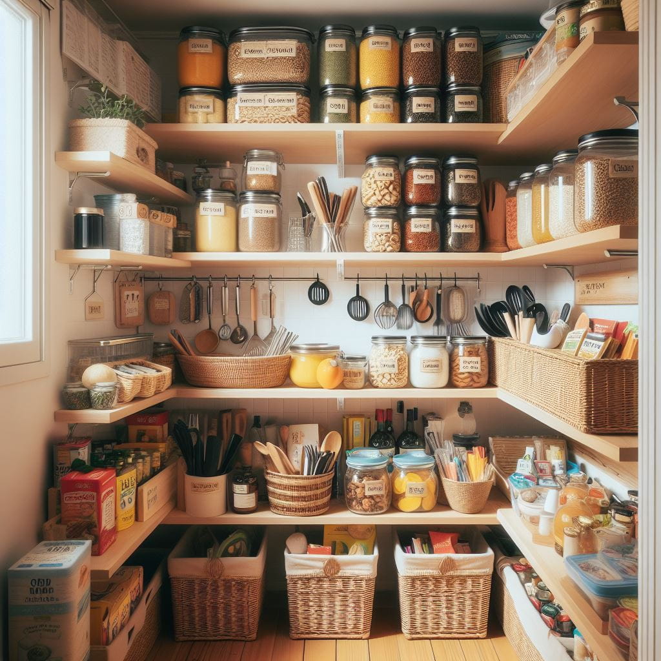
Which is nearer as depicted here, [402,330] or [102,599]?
[102,599]

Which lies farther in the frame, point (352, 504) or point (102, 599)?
point (352, 504)

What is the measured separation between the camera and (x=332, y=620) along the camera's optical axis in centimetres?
215

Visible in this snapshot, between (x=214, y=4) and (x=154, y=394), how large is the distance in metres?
1.51

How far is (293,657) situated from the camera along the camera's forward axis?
6.74 feet

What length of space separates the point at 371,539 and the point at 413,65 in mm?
1882

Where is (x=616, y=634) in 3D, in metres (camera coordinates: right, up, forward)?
(0.63, -0.66, 1.22)

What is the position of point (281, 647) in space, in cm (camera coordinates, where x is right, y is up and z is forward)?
(-19, -121, 212)

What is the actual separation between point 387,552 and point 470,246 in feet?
4.61

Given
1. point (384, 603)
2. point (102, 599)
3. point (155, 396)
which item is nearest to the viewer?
point (102, 599)

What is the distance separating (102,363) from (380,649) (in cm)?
147

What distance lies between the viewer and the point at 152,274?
97.4 inches

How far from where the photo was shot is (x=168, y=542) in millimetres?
2492

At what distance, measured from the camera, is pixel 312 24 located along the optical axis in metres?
2.33

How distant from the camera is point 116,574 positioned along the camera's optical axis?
189 cm

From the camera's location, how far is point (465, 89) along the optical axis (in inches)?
83.8

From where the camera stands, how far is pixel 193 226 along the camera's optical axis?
2.50 metres

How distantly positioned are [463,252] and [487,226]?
17cm

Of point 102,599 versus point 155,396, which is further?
point 155,396

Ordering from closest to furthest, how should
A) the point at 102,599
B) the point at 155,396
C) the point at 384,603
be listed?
the point at 102,599
the point at 155,396
the point at 384,603

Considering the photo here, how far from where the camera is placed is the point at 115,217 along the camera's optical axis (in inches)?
74.1

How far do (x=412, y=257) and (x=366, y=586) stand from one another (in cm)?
127

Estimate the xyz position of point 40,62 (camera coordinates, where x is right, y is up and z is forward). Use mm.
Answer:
(-866, 801, 1661)
